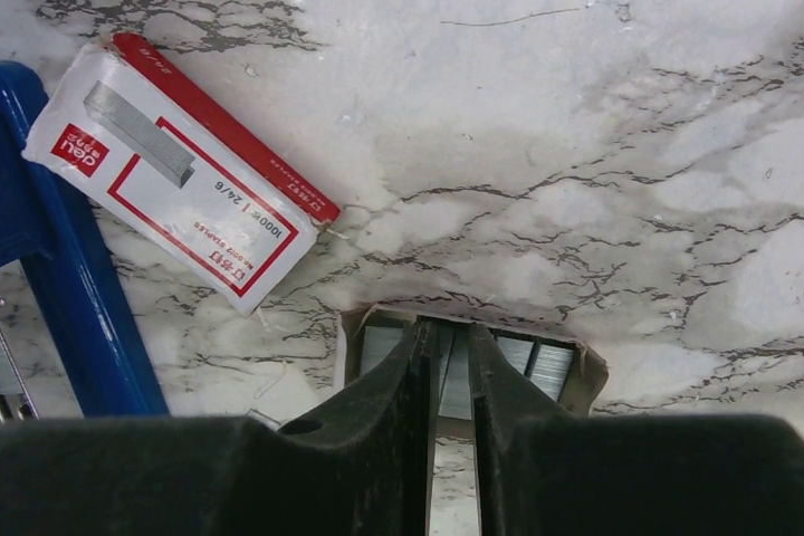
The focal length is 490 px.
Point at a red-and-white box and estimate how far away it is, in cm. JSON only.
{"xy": [133, 134], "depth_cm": 11.9}
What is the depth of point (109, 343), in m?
0.149
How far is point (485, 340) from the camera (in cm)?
12.2
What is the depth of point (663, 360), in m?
0.168
